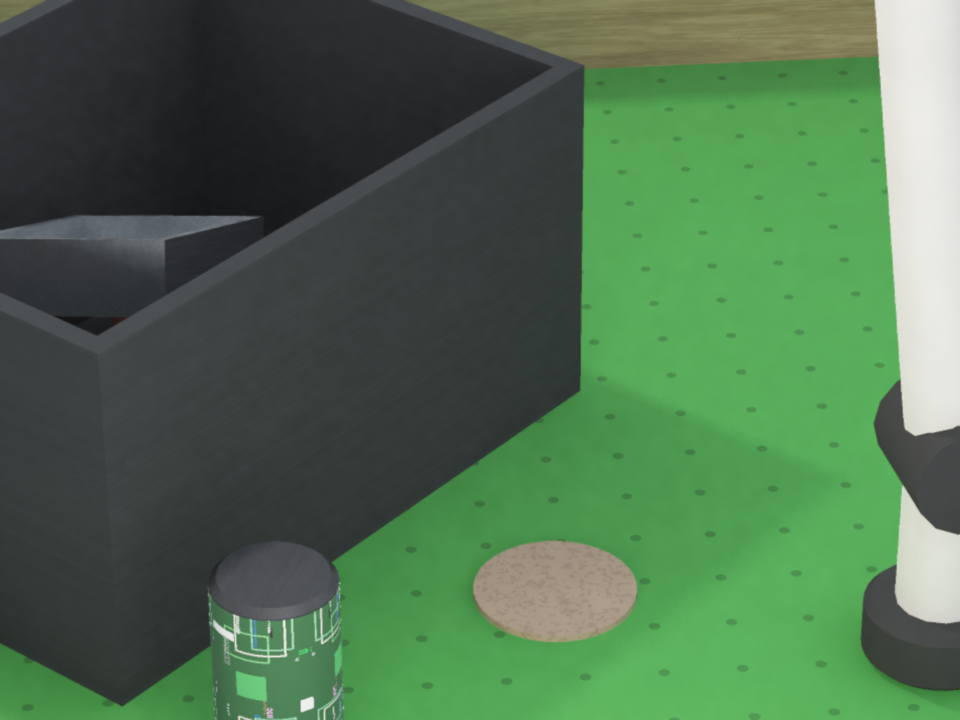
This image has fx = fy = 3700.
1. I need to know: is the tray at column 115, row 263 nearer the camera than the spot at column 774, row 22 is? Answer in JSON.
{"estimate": true}
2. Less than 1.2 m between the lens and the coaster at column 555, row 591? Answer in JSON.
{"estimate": false}
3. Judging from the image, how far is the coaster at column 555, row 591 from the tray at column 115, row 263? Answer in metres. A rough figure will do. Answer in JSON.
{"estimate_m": 0.3}
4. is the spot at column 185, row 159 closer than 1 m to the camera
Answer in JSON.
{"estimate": false}
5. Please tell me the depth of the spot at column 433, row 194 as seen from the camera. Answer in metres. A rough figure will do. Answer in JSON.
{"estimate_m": 2.0}
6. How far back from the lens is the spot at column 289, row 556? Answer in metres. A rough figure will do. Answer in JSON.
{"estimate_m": 1.9}
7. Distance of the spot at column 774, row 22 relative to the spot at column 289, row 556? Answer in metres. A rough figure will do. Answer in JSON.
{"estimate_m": 0.8}
